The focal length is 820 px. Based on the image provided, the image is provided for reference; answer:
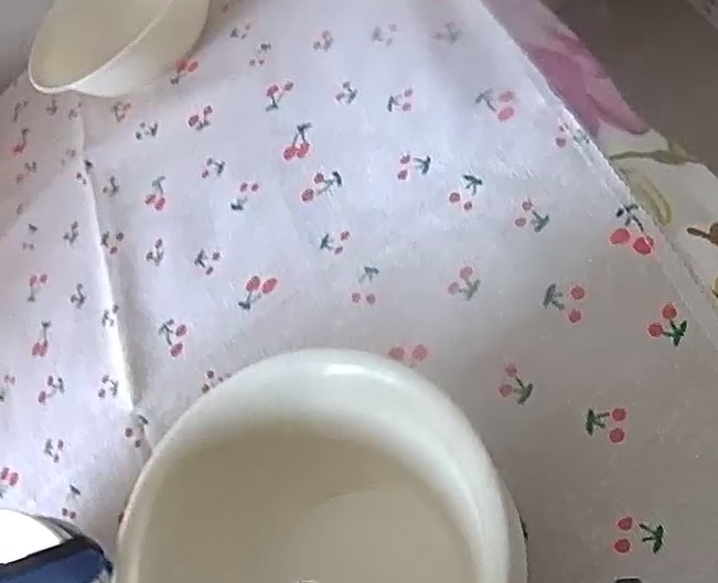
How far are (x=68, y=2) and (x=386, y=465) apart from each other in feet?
1.24

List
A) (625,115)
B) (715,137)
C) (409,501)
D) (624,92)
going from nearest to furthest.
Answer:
(409,501)
(625,115)
(715,137)
(624,92)

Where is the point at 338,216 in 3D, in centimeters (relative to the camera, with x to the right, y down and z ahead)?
(-0.8, -2.9, 31.4)

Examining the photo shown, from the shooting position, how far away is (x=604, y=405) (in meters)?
0.23

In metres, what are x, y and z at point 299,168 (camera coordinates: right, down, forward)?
(-0.025, -0.051, 0.338)

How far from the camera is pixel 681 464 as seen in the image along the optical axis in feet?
0.69

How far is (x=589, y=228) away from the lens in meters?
0.25

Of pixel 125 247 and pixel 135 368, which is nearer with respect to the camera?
pixel 135 368

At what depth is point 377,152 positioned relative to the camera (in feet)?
1.04

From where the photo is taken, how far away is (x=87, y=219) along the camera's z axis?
1.308ft

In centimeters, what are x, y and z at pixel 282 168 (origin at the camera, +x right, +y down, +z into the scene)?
(-3.2, -5.2, 34.3)

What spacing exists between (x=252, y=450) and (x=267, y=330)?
0.12 meters

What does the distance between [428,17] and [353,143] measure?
6.5 centimetres

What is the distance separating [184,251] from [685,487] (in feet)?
0.75

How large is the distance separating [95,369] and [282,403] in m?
0.19

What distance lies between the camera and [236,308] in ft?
1.05

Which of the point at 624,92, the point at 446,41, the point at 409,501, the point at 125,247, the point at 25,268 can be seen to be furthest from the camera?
the point at 624,92

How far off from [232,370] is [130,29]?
245mm

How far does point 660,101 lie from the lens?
64.8cm

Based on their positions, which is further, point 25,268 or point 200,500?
point 25,268

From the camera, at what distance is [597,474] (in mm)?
221

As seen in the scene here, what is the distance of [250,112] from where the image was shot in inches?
14.62

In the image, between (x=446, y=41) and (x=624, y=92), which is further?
(x=624, y=92)
